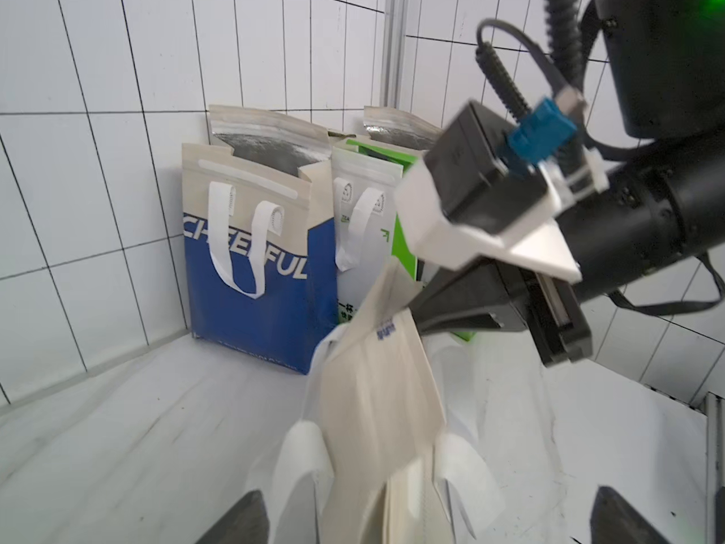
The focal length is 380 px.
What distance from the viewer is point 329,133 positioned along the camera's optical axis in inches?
22.32

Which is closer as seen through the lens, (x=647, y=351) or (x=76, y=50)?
(x=76, y=50)

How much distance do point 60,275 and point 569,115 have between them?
0.59 m

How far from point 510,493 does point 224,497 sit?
30.5cm

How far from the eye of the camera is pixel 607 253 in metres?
0.17

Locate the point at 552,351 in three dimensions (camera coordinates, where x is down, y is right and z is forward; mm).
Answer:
(40, 102, 189)

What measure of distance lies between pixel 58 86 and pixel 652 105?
0.55m

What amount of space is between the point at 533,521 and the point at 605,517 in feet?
1.25

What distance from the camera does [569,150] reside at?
123 mm

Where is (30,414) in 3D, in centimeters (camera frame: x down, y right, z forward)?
(15.2, -36.6, 47.9)

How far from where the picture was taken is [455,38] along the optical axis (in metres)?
0.69

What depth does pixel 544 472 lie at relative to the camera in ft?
1.39

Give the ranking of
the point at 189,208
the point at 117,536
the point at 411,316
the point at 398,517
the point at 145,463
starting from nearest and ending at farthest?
the point at 398,517 < the point at 411,316 < the point at 117,536 < the point at 145,463 < the point at 189,208

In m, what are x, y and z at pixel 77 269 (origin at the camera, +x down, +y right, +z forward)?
(-0.001, -0.349, 0.532)

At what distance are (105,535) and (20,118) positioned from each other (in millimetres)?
393

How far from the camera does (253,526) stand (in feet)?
0.30

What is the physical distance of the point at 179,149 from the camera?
0.57m

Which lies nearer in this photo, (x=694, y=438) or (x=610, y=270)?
(x=610, y=270)

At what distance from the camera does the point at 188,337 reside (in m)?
0.60

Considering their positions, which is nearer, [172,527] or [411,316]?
[411,316]

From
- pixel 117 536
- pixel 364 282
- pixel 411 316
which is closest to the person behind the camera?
pixel 411 316

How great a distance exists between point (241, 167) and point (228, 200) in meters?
0.04

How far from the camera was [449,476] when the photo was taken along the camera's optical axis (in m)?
0.18
